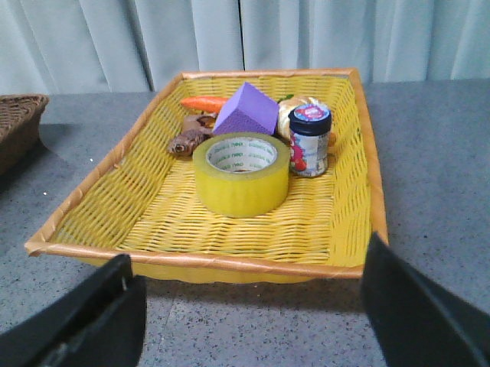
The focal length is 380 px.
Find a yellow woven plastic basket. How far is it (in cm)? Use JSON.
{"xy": [192, 264], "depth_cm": 28.9}
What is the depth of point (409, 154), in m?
0.505
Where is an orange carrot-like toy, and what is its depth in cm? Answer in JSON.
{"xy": [204, 103], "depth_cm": 56.4}
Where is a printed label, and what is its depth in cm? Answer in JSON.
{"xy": [310, 141], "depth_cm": 43.3}
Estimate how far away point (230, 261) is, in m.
0.285
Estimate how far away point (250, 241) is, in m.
0.381
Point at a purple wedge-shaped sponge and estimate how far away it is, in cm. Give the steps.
Location: (246, 109)
Edges: (221, 108), (279, 108)
Size in the image = 279 - 221 = 58 px
True size ≈ 7.9 cm
Depth = focal length × true size / size in the image = 380 × 7.9 / 58 = 51.8 cm
